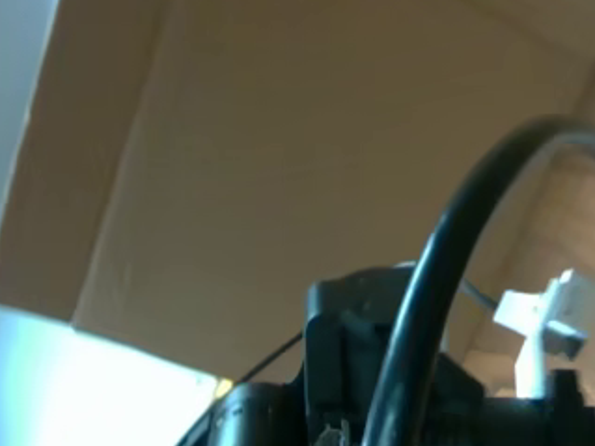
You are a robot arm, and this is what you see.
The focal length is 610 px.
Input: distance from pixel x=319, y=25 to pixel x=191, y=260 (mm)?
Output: About 390 millimetres.
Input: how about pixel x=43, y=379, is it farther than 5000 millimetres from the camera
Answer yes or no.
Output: No.
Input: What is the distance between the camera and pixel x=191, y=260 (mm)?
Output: About 930 millimetres.
